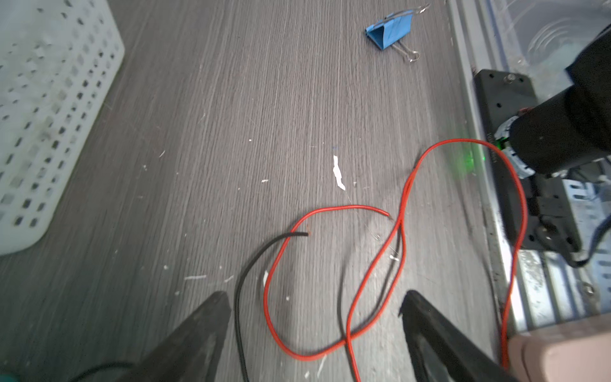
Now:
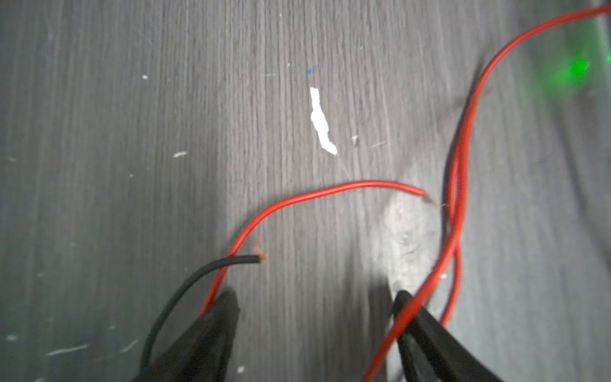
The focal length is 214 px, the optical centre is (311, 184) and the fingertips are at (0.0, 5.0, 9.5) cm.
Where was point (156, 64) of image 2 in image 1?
[256, 134]
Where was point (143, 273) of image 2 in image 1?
[240, 240]
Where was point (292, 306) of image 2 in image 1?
[317, 267]
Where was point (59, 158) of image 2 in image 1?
[202, 175]
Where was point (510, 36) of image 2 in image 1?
[434, 142]
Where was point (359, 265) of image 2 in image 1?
[354, 249]
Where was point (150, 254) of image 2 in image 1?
[244, 230]
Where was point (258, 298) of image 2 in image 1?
[300, 260]
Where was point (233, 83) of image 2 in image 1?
[294, 148]
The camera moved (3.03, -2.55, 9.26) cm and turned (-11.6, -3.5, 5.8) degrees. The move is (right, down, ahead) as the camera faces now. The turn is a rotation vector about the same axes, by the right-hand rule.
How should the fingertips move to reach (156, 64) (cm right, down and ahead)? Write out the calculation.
In image 1: (256, 134)
Lens distortion: small
Corrected for the turn = (256, 134) rotated by (11.6, 3.5, -5.8) degrees = (259, 92)
Shift in x = 259 − 156 = 103 px
Pixels from centre = 259 − 311 = -52 px
Depth = (focal length × move right − pixels from centre × move ahead) ÷ shift = (214 × 3.03 − (-52) × 9.26) ÷ 103 = (648.42 − (-481.52)) ÷ 103 = 1129.94 ÷ 103 = 11.0 cm
Right of the camera ≈ -8.0 cm
Down from the camera ≈ -5.8 cm
From the fingertips = (right, down, depth) − fingertips = (-8.0, -5.8, 11.0) − (0.0, 5.0, 9.5) = (-8.0, -10.8, 1.5) cm
If I closed now, would that point be between the fingertips? no
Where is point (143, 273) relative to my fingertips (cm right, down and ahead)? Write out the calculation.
In image 1: (240, 240)
Lens distortion: small
Corrected for the turn = (240, 240) rotated by (11.6, 3.5, -5.8) degrees = (260, 201)
Shift in x = 260 − 143 = 117 px
Pixels from centre = 260 − 311 = -51 px
Depth = (focal length × move right − pixels from centre × move ahead) ÷ shift = (214 × 3.03 − (-51) × 9.26) ÷ 117 = (648.42 − (-472.26)) ÷ 117 = 1120.68 ÷ 117 = 9.6 cm
Right of the camera ≈ -7.6 cm
Down from the camera ≈ 3.8 cm
From the fingertips = (right, down, depth) − fingertips = (-7.6, 3.8, 9.6) − (0.0, 5.0, 9.5) = (-7.6, -1.2, 0.1) cm
If I closed now, would that point be between the fingertips? no
